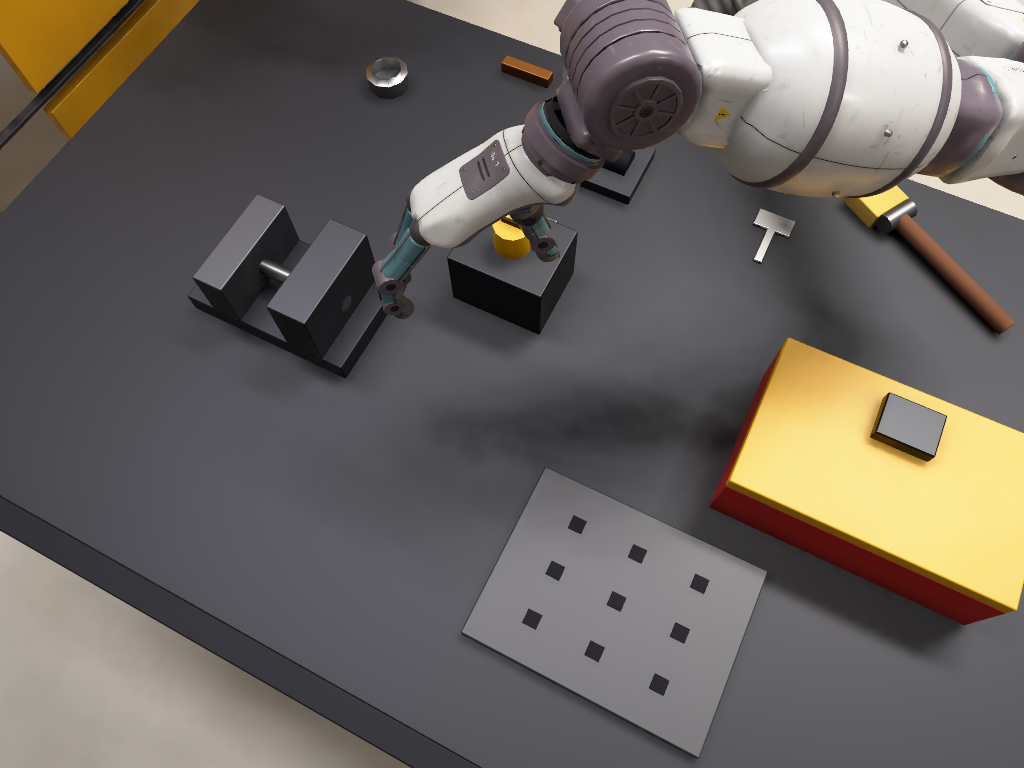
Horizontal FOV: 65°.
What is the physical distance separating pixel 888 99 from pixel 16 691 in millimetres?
1839

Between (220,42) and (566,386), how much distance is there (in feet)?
2.461

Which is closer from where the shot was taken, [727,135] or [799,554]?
[727,135]

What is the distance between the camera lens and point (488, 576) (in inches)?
33.43

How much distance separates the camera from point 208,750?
1559 mm

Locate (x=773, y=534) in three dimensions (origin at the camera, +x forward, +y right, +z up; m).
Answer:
(0.854, 0.280, -0.161)

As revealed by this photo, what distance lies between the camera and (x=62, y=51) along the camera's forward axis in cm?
127.3

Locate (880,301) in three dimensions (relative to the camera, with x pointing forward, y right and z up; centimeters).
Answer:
(98.2, 45.4, 10.2)

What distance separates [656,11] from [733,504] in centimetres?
50.7

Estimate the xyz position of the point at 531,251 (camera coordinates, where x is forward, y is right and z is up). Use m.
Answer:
(0.913, 0.022, 0.152)

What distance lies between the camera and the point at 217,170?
1.082 metres

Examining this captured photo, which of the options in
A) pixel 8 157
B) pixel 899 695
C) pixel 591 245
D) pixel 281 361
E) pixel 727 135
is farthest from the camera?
pixel 8 157

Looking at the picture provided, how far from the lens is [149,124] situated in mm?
1117

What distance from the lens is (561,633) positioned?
81.2 centimetres

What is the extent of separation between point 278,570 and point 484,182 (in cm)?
49.2

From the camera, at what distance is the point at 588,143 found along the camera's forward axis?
21.64 inches

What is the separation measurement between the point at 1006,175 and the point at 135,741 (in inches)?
67.24

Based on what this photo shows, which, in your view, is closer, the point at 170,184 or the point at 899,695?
the point at 899,695

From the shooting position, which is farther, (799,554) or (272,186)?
(272,186)

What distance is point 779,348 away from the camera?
0.957 meters

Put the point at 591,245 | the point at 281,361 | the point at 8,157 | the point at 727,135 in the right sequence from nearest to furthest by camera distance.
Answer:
the point at 727,135, the point at 281,361, the point at 591,245, the point at 8,157

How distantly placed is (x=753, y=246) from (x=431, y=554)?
0.557 m

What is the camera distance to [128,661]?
1.630 metres
